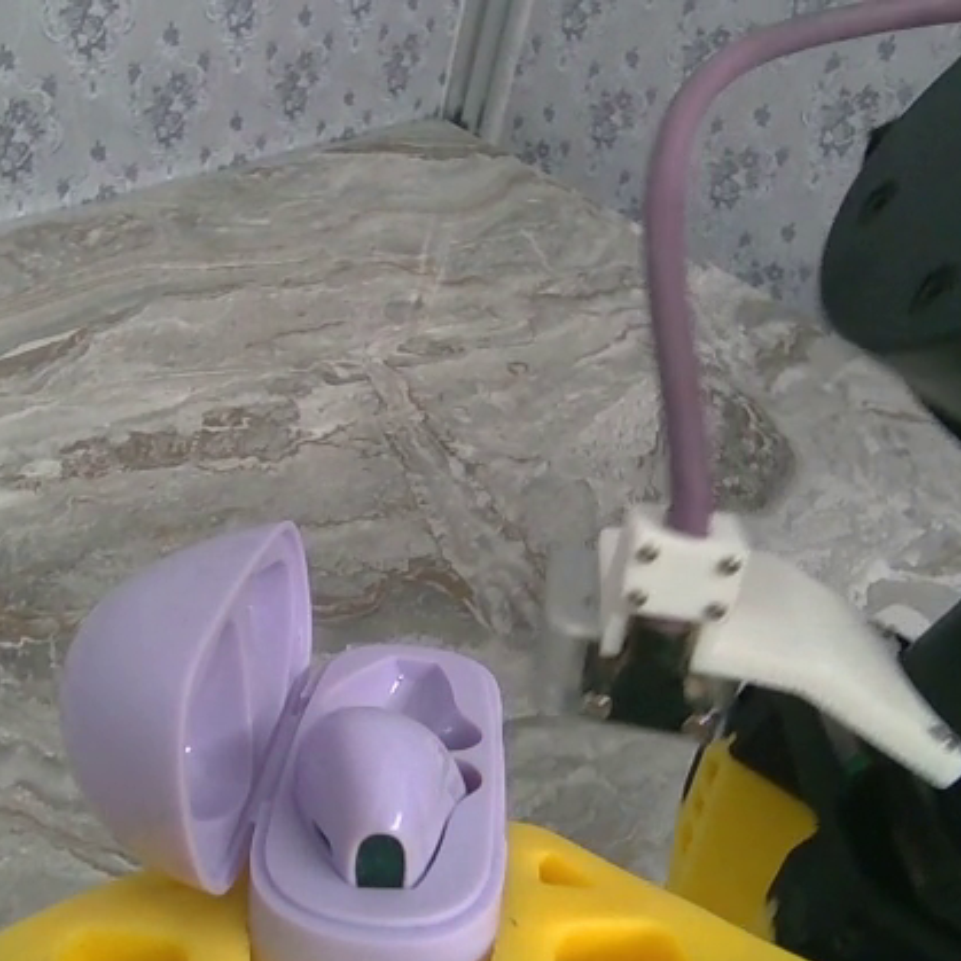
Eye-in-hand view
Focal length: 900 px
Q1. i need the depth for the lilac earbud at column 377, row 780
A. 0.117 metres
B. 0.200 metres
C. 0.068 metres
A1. C

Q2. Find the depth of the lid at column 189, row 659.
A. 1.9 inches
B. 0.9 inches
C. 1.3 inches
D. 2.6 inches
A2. D

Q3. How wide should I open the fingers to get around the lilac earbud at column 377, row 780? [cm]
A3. 1.3 centimetres

